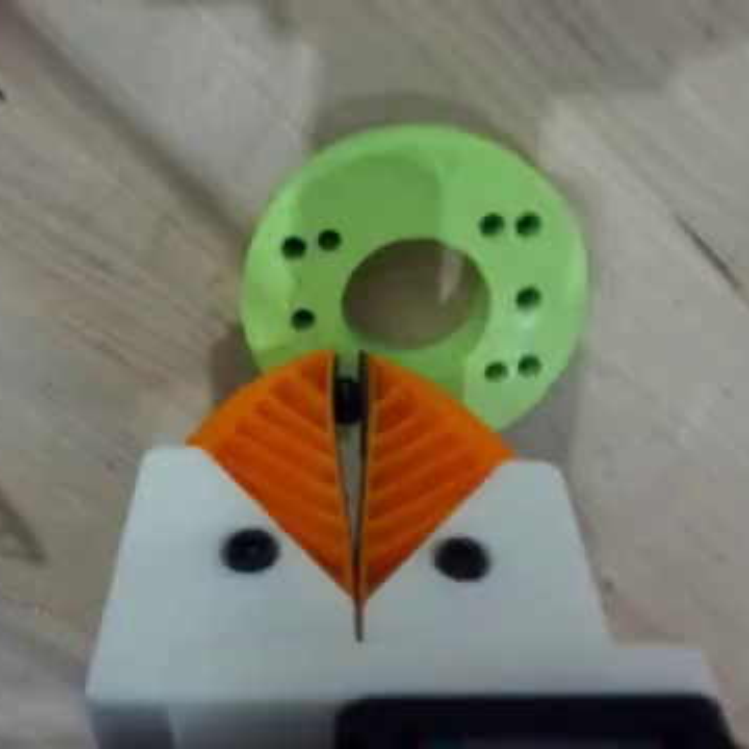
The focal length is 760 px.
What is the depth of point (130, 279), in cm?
21.0
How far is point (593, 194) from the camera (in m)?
0.204
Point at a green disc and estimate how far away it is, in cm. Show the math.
Location: (410, 179)
Endpoints: (261, 222), (585, 307)
Size in the image = √((585 - 261)² + (307 - 222)²) = 335 px
Real size ≈ 9.0 cm
Distance from the camera = focal length × real size / size in the image = 760 × 9.0 / 335 = 20.4 cm
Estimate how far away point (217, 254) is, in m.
0.208
